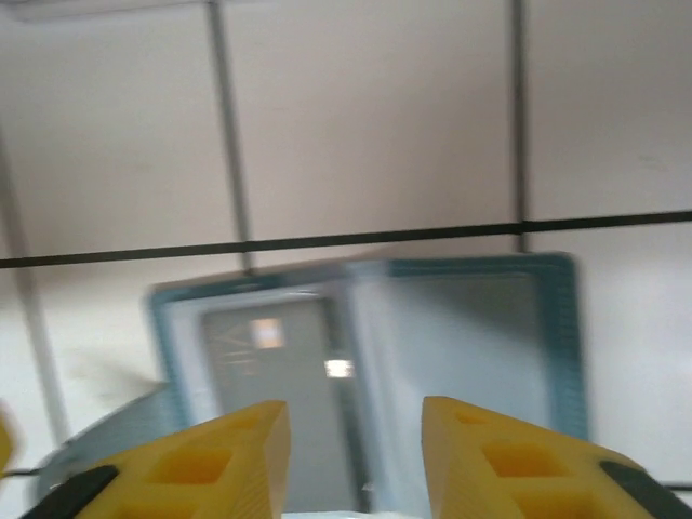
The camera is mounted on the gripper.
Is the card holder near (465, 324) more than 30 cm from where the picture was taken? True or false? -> false
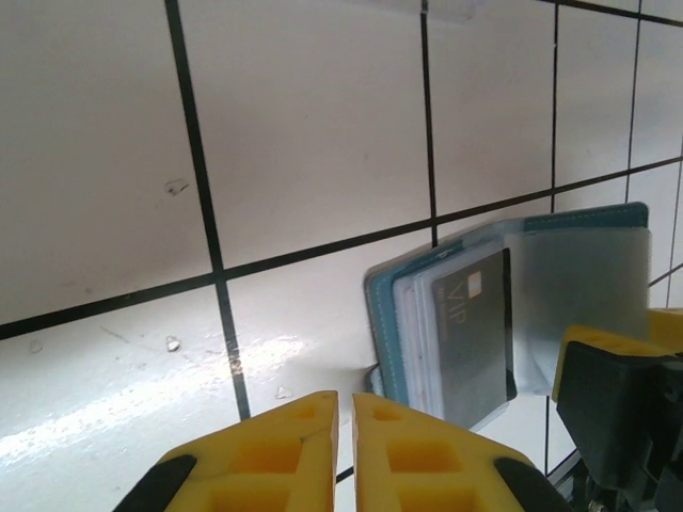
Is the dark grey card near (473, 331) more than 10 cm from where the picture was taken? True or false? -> true
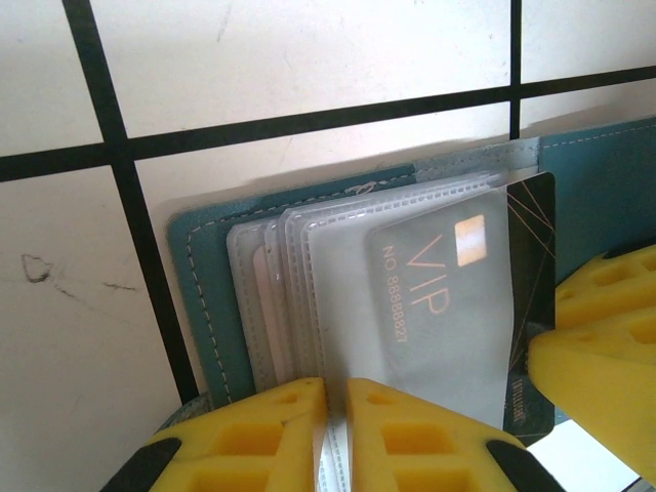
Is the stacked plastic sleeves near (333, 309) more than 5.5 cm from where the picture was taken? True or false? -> true
